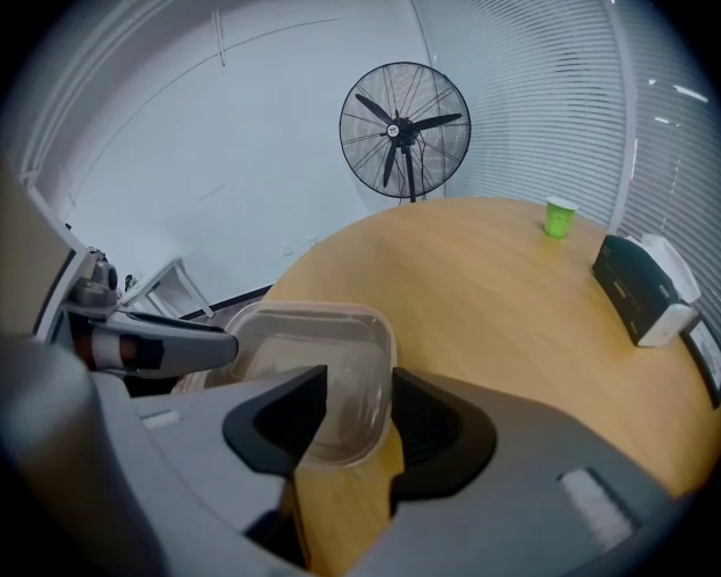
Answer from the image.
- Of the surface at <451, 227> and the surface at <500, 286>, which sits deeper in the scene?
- The surface at <451, 227>
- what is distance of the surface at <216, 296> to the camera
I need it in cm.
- Roughly 153.1 cm
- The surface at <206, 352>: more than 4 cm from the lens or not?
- Yes
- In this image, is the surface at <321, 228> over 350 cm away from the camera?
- No
